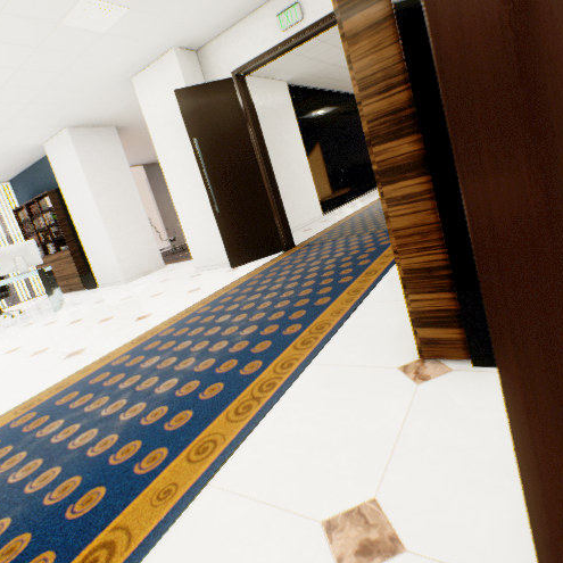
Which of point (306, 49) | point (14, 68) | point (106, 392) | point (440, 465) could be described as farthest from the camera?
point (306, 49)

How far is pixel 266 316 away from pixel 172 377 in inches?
31.9

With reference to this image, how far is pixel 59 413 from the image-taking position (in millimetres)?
2133

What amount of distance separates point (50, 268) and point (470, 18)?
747 centimetres

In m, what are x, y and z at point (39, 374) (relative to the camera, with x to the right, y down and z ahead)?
(-1.97, 0.74, 2.99)

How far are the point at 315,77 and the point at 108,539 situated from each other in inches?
342

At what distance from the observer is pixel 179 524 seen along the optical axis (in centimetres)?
115

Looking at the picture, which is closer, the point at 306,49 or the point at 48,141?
the point at 306,49

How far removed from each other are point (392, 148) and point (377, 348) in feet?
3.12

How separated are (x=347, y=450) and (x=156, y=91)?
208 inches

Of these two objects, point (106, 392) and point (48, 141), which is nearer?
point (106, 392)

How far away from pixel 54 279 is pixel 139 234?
1.71 m

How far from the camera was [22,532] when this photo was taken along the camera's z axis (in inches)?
50.9

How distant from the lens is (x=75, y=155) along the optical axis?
21.0ft

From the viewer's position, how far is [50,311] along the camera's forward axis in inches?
250

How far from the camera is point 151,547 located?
3.58 feet

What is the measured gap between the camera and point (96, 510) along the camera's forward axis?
4.25ft

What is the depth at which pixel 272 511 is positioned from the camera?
1.10 meters

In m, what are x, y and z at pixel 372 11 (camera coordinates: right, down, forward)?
(0.31, -0.93, 1.19)

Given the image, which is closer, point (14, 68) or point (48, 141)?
point (14, 68)

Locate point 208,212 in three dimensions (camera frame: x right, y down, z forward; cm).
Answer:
(-106, -103, 521)

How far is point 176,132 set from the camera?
16.3 ft

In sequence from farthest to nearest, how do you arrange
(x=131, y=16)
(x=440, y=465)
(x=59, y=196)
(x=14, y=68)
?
(x=59, y=196)
(x=14, y=68)
(x=131, y=16)
(x=440, y=465)
